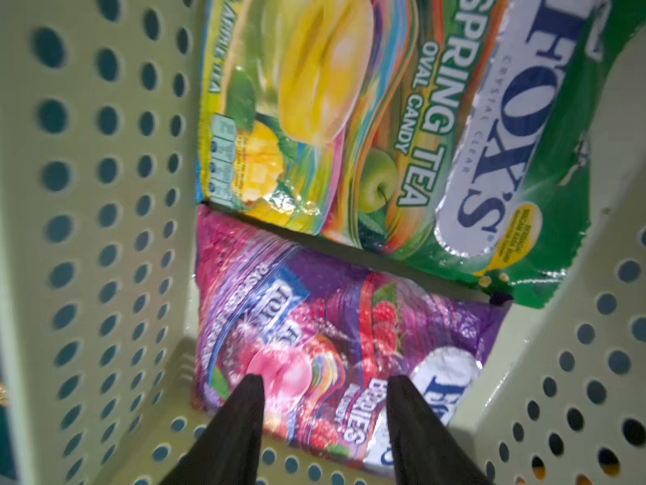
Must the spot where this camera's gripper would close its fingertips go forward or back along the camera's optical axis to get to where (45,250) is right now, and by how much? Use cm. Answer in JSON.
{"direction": "back", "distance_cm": 2.2}

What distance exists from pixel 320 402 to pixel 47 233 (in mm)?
124

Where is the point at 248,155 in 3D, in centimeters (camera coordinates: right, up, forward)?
(-3.1, 3.4, 11.2)

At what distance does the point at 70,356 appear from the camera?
9.3cm

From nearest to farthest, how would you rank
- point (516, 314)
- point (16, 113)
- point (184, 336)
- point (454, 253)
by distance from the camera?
point (16, 113) < point (454, 253) < point (516, 314) < point (184, 336)

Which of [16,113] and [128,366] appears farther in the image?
[128,366]

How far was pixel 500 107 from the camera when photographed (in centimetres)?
9.9

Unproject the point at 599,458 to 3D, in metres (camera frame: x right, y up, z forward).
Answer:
(0.108, -0.079, 0.109)

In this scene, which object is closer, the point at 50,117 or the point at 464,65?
the point at 50,117

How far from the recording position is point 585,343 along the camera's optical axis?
4.95 inches

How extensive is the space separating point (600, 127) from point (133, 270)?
200mm

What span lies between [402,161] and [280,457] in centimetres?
17.4

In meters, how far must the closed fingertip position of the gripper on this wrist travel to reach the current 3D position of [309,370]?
0.037

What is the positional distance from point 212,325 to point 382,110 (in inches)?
4.64

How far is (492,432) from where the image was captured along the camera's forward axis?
0.522 feet

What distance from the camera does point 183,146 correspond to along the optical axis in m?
0.110

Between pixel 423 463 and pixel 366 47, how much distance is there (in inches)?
4.81

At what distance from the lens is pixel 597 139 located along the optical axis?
11.7 centimetres

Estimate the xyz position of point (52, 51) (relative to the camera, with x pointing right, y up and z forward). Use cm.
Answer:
(-6.3, 4.1, 6.1)

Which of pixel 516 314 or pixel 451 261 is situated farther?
pixel 516 314

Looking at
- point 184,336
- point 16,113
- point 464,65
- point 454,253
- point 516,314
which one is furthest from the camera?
point 184,336

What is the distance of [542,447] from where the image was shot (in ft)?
0.429

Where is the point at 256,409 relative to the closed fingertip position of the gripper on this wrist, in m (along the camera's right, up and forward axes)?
(-0.020, 0.001, -0.012)

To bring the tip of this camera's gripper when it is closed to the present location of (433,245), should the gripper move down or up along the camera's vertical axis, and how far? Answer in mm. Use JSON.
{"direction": "up", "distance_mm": 48}

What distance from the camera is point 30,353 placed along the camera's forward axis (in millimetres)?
81

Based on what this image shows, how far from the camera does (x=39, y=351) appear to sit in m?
0.083
